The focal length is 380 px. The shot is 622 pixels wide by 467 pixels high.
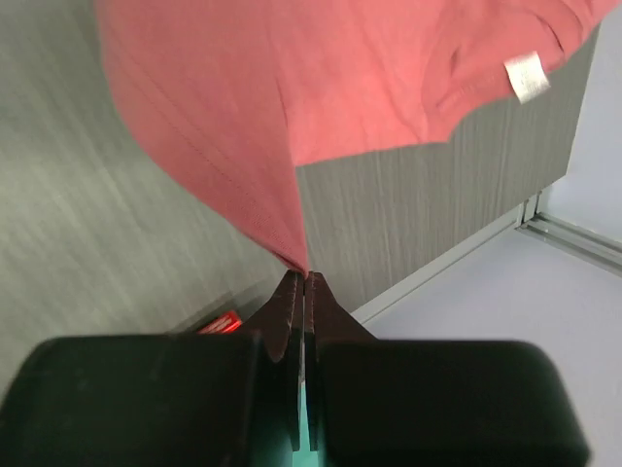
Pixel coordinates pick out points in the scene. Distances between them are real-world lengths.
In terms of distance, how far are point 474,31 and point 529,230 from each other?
0.381m

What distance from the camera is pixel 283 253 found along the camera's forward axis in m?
0.149

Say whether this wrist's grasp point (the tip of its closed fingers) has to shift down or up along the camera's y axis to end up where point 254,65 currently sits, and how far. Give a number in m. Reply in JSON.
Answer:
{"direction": "up", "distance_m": 0.119}

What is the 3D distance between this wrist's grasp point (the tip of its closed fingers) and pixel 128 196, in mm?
142

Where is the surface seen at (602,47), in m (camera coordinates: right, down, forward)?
(0.328, -0.210, 0.427)

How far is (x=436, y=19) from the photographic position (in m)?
0.279

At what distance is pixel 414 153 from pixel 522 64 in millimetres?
108

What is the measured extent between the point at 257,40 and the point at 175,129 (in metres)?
0.073

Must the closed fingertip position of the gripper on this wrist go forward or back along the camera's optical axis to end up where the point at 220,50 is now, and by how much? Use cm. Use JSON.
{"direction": "forward", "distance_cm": 6.6}

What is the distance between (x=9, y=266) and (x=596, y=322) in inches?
22.36

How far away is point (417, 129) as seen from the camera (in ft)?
1.037

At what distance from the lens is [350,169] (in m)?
0.315

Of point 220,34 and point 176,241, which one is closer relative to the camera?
point 220,34

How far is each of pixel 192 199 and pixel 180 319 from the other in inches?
3.82

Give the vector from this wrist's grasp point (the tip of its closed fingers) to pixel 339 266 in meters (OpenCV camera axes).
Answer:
(0.028, 0.013, 0.209)

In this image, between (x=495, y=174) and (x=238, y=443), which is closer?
(x=238, y=443)

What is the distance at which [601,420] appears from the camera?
1.208 ft

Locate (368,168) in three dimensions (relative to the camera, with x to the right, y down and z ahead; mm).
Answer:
(48, -55, 325)

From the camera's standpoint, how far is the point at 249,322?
0.093 metres

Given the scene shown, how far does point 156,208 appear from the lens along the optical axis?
0.798ft

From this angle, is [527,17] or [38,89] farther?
[527,17]

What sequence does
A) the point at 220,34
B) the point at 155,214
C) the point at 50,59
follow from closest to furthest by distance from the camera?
the point at 50,59 → the point at 220,34 → the point at 155,214

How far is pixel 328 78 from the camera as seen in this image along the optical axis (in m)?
0.264

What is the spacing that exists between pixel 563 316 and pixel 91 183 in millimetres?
518

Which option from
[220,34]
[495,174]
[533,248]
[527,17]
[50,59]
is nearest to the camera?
[50,59]

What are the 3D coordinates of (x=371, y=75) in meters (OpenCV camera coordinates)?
(0.043, -0.115, 0.277)

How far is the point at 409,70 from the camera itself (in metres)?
0.287
